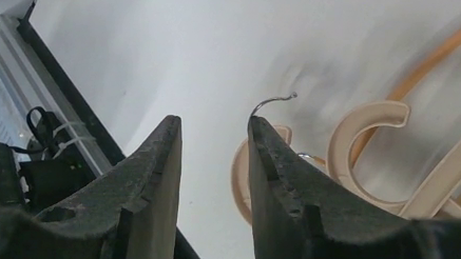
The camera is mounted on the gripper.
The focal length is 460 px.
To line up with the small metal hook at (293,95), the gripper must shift right.
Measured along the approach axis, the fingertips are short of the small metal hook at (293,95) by 13.5 cm.
